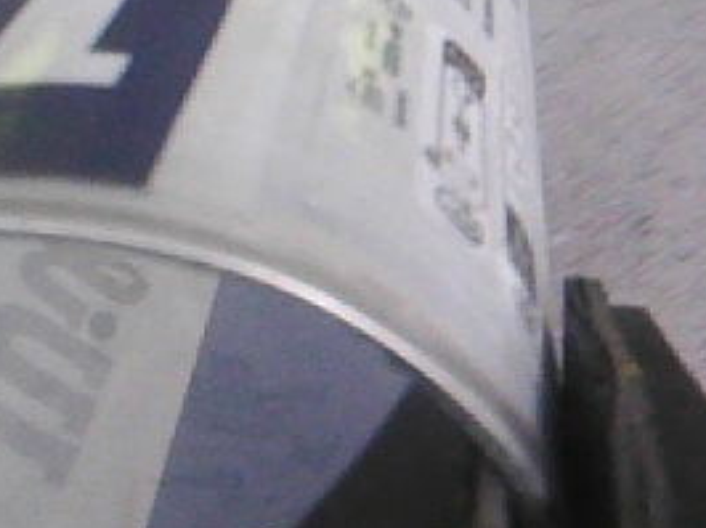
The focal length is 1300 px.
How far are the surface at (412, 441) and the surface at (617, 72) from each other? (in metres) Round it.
0.28 m

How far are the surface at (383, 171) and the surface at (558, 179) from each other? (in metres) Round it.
0.25 m

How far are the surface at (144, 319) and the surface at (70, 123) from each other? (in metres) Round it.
0.07 m

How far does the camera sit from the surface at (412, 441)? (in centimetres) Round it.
9 cm

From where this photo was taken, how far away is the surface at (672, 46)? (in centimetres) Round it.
36 cm

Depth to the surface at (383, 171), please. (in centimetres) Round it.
10 cm

